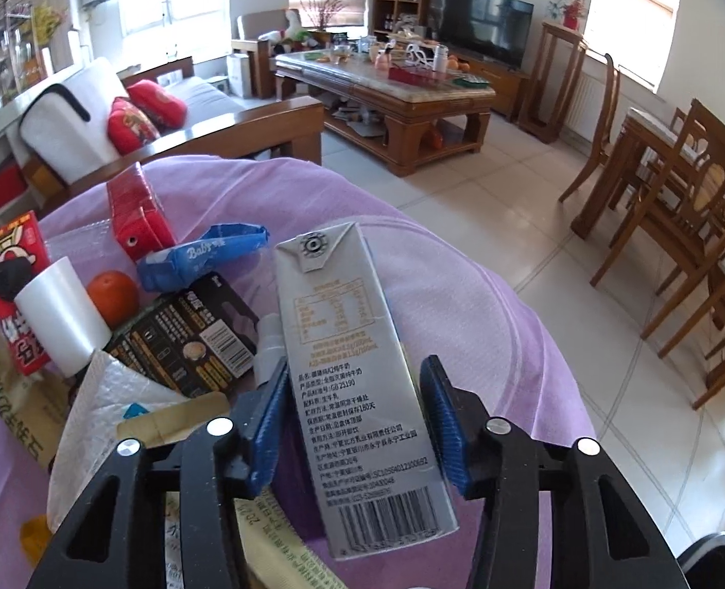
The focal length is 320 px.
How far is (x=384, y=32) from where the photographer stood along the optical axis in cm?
286.5

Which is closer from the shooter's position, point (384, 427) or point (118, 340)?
point (384, 427)

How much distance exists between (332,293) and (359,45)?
245.0 cm

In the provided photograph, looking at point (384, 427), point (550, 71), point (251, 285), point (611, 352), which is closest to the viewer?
point (384, 427)

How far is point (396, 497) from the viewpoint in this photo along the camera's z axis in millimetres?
81

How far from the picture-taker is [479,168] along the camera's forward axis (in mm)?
1724

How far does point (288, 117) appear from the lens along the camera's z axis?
2.393ft

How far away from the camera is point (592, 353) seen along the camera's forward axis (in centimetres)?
100.0

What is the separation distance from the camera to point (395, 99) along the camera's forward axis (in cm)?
127.8

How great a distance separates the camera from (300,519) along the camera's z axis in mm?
103

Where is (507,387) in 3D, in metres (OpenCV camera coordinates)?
(0.073, 0.046, 0.143)

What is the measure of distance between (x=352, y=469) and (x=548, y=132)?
120.27 inches

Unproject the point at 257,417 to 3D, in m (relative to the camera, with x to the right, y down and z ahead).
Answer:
(-0.030, 0.035, 0.082)

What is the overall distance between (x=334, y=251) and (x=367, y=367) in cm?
4.9

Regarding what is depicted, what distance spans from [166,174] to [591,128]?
10.598 ft

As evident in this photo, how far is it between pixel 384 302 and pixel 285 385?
4.5 cm

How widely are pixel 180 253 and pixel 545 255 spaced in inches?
59.47

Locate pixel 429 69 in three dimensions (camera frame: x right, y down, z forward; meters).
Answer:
(0.379, -1.243, 1.421)

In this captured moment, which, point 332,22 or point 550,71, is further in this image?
point 332,22

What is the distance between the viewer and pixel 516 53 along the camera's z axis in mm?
2051

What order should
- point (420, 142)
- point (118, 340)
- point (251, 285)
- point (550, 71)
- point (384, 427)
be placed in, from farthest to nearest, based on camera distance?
point (550, 71), point (420, 142), point (251, 285), point (118, 340), point (384, 427)

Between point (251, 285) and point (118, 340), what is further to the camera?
point (251, 285)

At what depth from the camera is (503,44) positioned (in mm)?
2086
